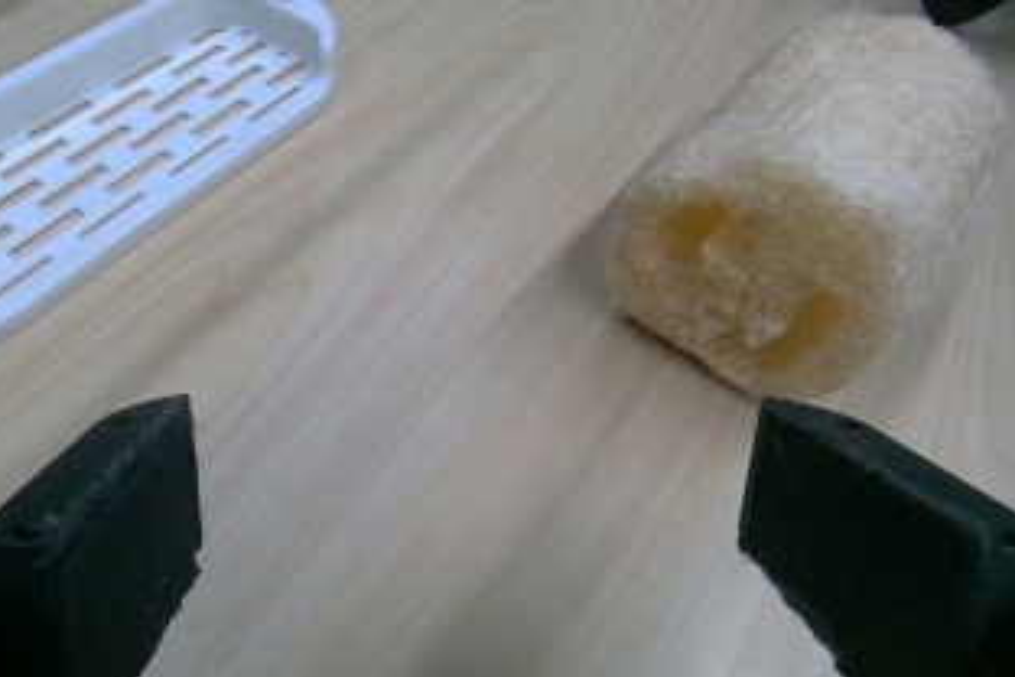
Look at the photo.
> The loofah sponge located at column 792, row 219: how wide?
2.3 inches
